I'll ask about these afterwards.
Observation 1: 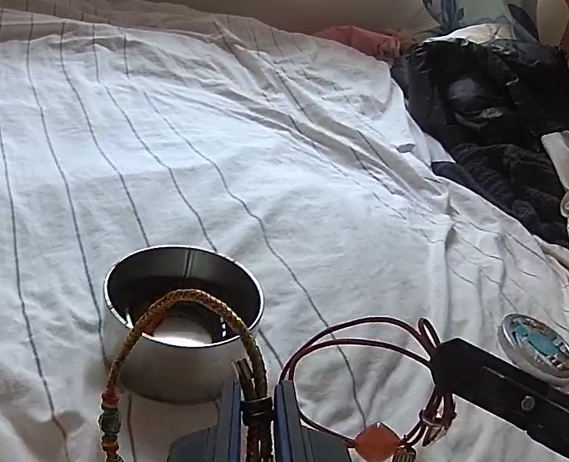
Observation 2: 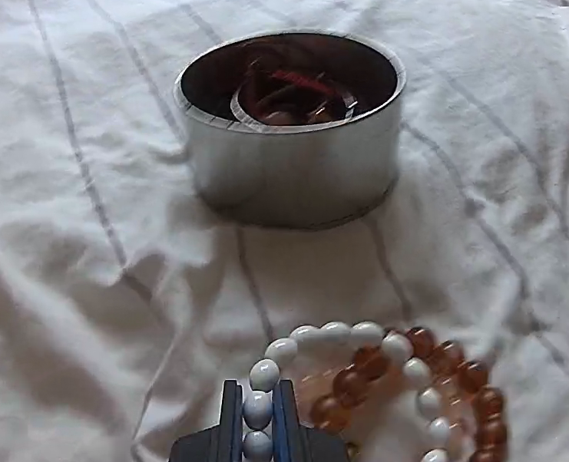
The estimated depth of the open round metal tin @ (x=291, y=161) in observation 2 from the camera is 17.3 cm.
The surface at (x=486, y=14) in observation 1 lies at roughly 114.0 cm from the camera.
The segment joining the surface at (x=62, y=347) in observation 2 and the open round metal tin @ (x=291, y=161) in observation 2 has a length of 10.3 cm.
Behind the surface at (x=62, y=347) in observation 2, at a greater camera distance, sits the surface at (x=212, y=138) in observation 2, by 4.2 cm.
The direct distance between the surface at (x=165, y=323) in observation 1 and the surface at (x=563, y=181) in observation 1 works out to 73.3 cm.
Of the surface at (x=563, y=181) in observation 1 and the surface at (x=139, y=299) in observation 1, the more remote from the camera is the surface at (x=563, y=181) in observation 1.
